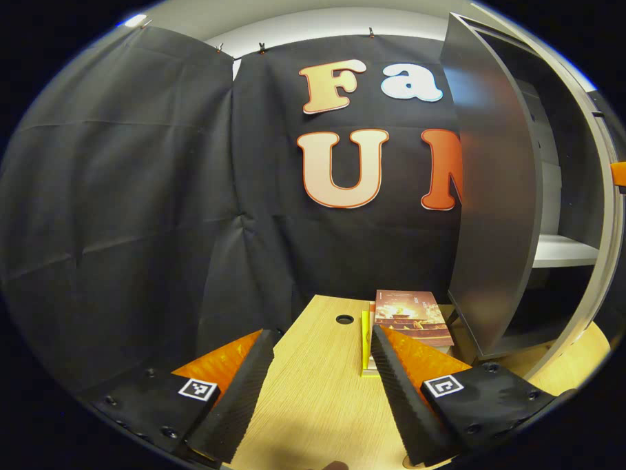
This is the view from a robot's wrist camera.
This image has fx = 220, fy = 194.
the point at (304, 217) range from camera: 84 cm.
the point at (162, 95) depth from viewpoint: 45 cm.
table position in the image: (319, 395)
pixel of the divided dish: Not in the image.
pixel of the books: (408, 317)
